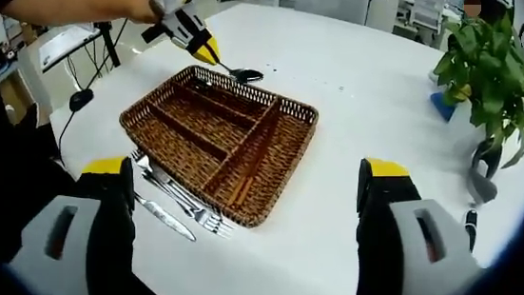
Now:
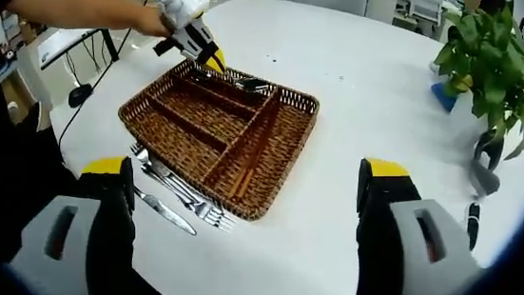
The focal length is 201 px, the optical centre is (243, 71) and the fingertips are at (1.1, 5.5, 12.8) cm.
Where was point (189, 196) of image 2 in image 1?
[189, 203]
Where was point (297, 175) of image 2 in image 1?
[295, 184]
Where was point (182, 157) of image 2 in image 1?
[182, 164]
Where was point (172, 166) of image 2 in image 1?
[173, 173]
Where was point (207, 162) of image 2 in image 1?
[207, 169]
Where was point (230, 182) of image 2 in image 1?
[230, 189]
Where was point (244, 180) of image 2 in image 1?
[244, 188]
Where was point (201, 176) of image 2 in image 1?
[201, 183]
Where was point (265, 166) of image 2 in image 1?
[264, 174]
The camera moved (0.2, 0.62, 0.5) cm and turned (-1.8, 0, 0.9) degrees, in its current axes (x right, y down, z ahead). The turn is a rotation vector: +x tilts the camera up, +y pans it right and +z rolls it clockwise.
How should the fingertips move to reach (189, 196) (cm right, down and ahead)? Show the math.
Match in image 1: (189, 203)
Lens distortion: too large to triangulate
Estimated depth ≈ 27.7 cm
Right of the camera ≈ -8.9 cm
Down from the camera ≈ 20.6 cm
From the fingertips = (right, down, depth) - fingertips = (-8.9, 20.6, 27.7) - (1.1, 5.5, 12.8) = (-10.0, 15.1, 14.9) cm
If I closed now, would that point be between the fingertips? no
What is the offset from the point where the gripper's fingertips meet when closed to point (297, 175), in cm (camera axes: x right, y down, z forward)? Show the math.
Match in image 1: (295, 184)
Lens distortion: too large to triangulate
Estimated depth ≈ 30.9 cm
Right of the camera ≈ 9.4 cm
Down from the camera ≈ 18.1 cm
From the fingertips = (right, down, depth) - fingertips = (9.4, 18.1, 30.9) - (1.1, 5.5, 12.8) = (8.3, 12.6, 18.1) cm
If I closed now, would that point be between the fingertips? no
